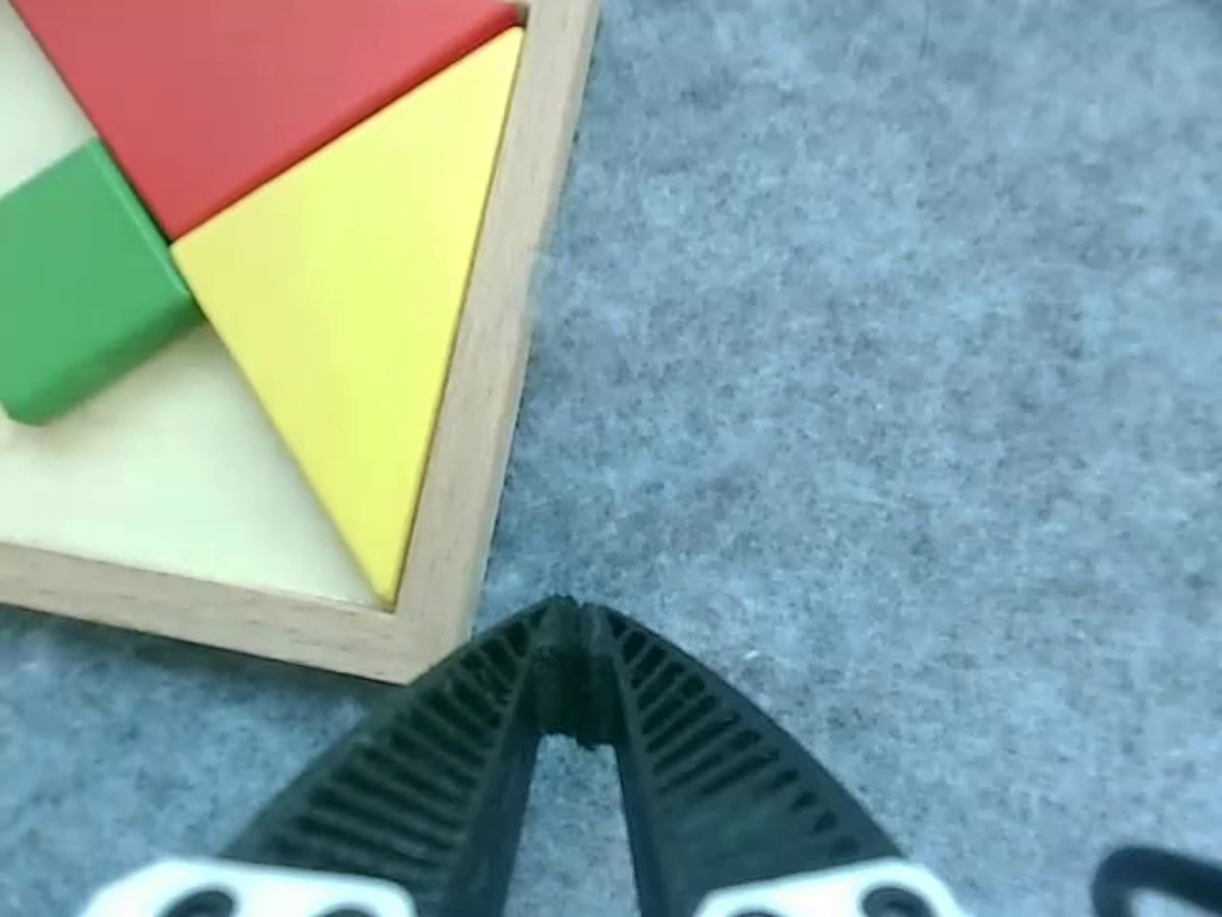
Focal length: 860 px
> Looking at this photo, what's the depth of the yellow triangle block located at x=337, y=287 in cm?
13.5 centimeters
